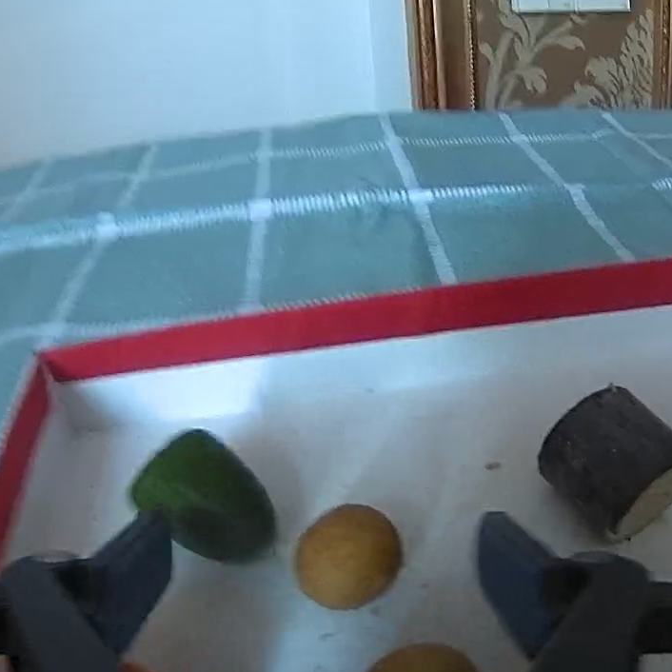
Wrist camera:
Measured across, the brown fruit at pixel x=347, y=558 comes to 2.7 cm.
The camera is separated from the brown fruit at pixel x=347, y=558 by 16.0 cm.
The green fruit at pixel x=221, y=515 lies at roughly 17.5 cm from the camera.
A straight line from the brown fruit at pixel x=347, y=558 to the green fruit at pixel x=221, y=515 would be 3.5 cm long.
